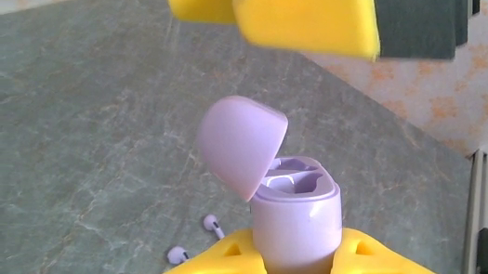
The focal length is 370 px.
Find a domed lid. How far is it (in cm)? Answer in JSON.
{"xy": [240, 144], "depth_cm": 7.7}
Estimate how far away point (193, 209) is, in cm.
39.4
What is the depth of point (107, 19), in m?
0.580
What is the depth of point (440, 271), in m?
0.476
